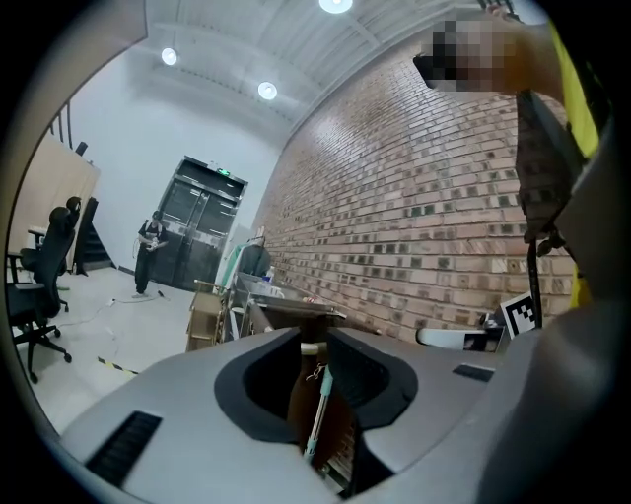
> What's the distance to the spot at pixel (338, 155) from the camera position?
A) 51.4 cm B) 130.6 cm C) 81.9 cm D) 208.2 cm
B
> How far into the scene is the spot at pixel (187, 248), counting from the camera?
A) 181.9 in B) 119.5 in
B
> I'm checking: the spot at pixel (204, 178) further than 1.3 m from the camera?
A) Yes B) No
A
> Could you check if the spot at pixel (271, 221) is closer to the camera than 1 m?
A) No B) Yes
A
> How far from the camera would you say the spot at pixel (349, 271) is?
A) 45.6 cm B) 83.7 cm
B
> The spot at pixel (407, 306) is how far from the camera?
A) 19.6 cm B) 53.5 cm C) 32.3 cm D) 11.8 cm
B
